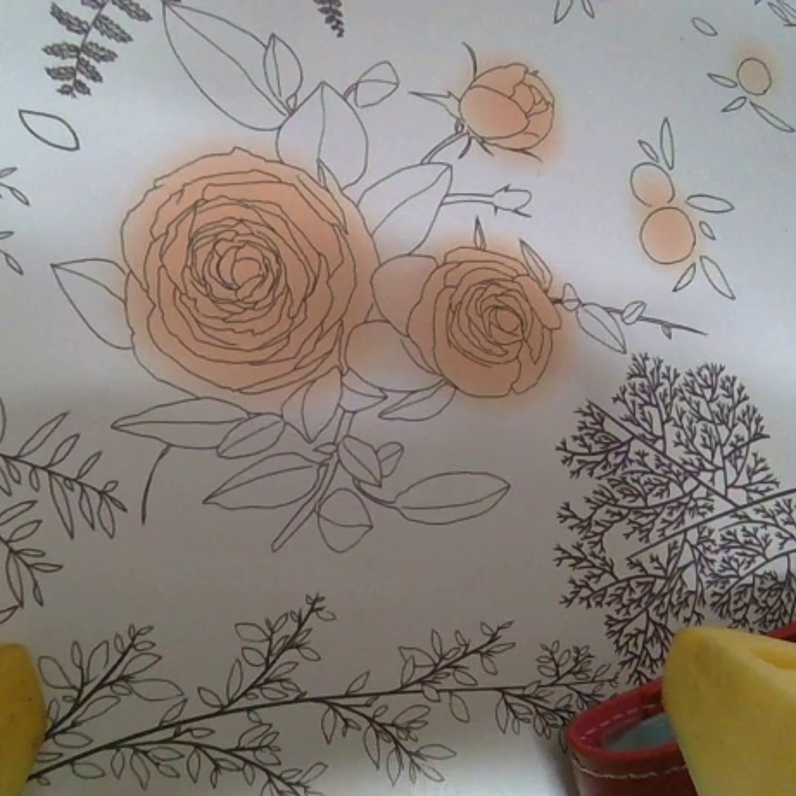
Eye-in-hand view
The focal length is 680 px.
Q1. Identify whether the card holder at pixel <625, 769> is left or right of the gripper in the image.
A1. right

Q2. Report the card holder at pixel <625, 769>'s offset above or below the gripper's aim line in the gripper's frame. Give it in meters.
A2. 0.020 m down

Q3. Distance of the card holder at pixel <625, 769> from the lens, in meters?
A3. 0.101 m

